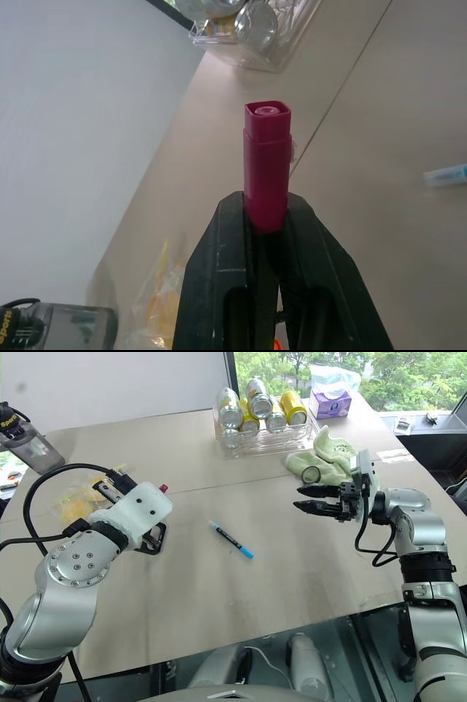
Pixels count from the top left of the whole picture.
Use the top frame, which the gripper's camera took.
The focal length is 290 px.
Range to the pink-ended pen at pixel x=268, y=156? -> 6.6 centimeters.
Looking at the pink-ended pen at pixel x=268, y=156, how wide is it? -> 1.1 centimeters.
